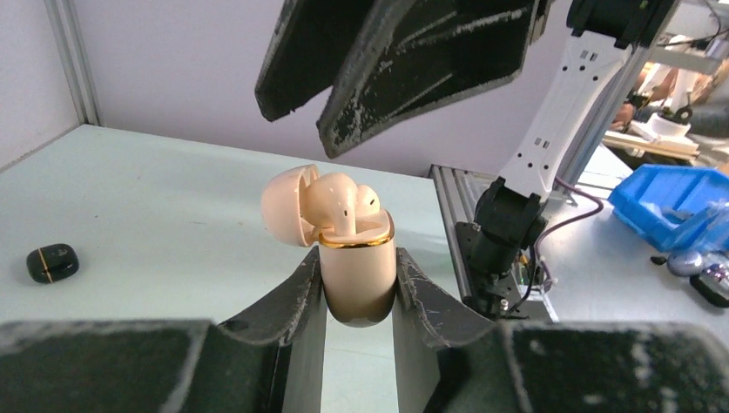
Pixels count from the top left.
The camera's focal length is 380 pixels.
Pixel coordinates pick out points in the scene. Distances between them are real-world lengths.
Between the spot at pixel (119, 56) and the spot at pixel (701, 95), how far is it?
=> 160.4 cm
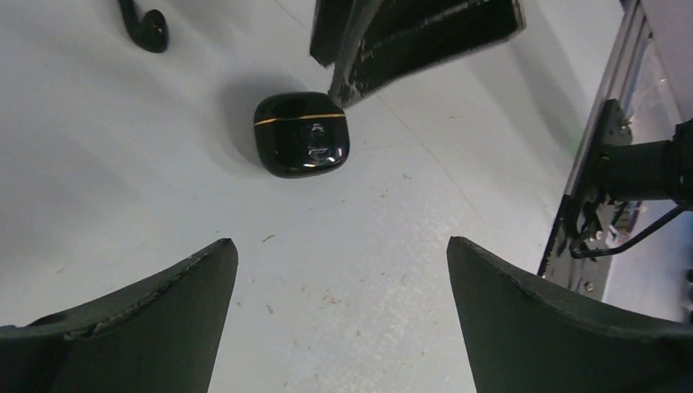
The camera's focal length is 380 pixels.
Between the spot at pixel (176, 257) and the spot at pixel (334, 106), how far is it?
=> 10.9 cm
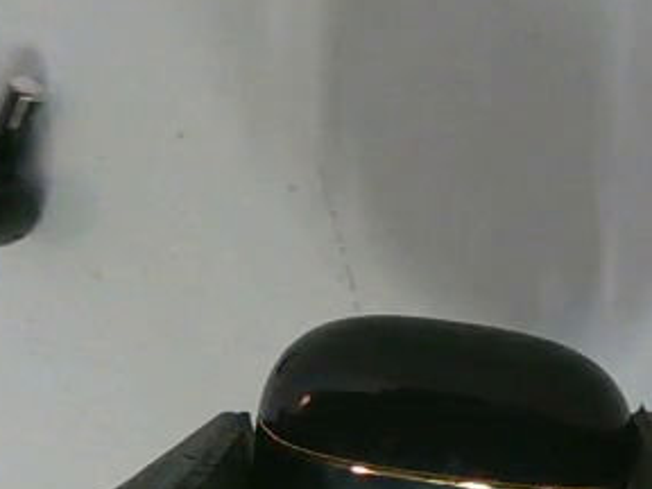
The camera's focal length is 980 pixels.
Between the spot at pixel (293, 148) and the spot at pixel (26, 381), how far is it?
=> 8.5 cm
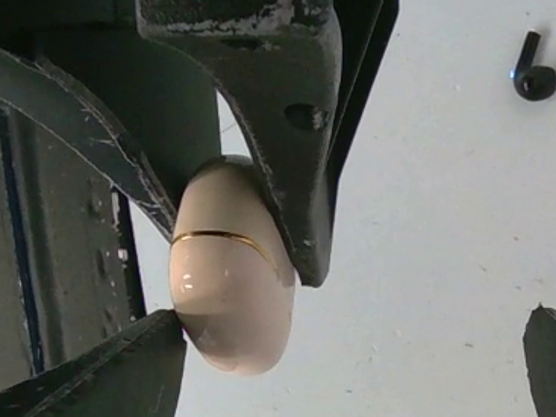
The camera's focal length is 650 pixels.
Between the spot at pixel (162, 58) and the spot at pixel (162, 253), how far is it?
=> 20.3 cm
